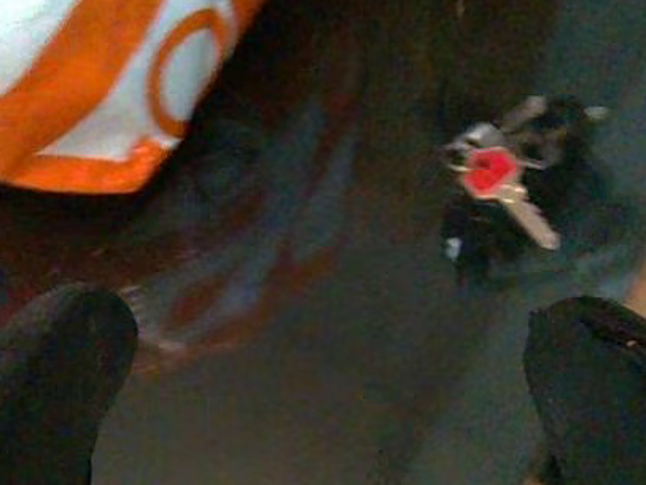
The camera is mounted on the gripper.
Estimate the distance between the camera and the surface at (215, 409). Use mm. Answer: approximately 263 millimetres
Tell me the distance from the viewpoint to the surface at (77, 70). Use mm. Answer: approximately 238 millimetres
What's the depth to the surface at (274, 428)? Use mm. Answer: approximately 258 millimetres
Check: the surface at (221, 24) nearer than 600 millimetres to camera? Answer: yes
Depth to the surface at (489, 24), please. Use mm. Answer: approximately 332 millimetres
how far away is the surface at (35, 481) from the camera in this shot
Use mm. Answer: approximately 67 millimetres
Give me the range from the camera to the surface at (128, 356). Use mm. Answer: approximately 98 millimetres
